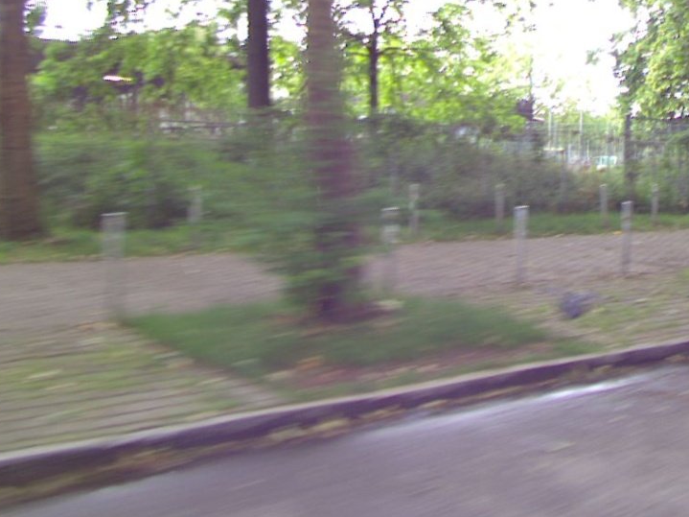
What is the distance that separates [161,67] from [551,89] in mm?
32559

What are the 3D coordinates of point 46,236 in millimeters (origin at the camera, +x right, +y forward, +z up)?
(-3998, 13228, 304)

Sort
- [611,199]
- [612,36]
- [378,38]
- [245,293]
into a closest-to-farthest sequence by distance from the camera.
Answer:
[245,293], [611,199], [378,38], [612,36]

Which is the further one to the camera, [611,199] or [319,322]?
[611,199]

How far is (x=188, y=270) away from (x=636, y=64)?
44.3 meters

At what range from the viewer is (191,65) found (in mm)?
30759

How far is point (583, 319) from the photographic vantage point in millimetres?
8842

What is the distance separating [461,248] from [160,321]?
7.33 meters

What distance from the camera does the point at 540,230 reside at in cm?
1722

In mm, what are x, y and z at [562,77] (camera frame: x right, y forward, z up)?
(13582, 57429, 10771)

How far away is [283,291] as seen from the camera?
7804mm

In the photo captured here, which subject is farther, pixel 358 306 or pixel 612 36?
pixel 612 36

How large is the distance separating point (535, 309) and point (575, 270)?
3146 millimetres

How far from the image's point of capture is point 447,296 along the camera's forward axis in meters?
10.1

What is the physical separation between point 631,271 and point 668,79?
3721cm

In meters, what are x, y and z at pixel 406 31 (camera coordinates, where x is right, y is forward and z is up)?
(2.14, 31.82, 7.43)

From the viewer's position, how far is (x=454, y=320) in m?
7.93

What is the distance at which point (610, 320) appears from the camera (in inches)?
346

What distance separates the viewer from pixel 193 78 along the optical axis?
29022 millimetres

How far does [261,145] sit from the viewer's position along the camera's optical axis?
7.70 metres

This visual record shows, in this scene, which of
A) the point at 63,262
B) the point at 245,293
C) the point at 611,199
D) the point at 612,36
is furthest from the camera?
the point at 612,36

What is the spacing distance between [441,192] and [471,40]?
1315 cm

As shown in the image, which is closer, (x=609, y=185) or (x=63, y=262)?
(x=63, y=262)
